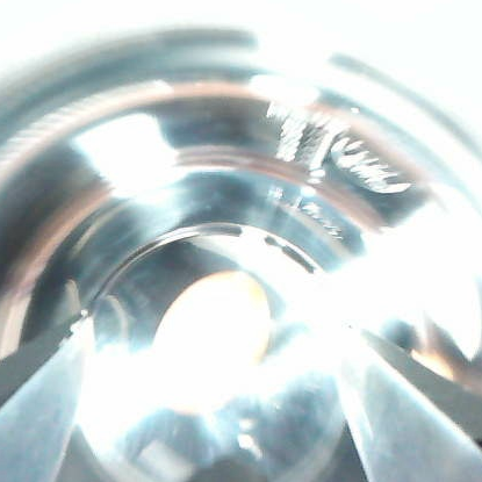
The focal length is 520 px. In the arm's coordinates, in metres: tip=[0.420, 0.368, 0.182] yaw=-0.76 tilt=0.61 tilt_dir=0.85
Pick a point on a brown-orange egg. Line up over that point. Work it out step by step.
Brown-orange egg: pixel (217, 314)
Where the gripper would land: (223, 340)
Gap right in the picture: about -0.004 m
Gap up in the picture: about 0.013 m
Picture right, in the arm's axes = (cos(yaw), sin(yaw)) = (cos(-0.76), sin(-0.76)) = (0.725, -0.689)
Picture up, in the arm's axes = (-sin(yaw), cos(yaw)) = (0.689, 0.725)
Move = gap right * picture right + gap up * picture up = -0.004 * (0.725, -0.689) + 0.013 * (0.689, 0.725) = (0.006, 0.012) m
New position = tip + move = (0.420, 0.368) + (0.006, 0.012) = (0.426, 0.380) m
Distance to move = sqrt(0.006^2 + 0.012^2) = 0.013 m
Lined up already (within 0.02 m)? 0.013 < 0.02, so yes
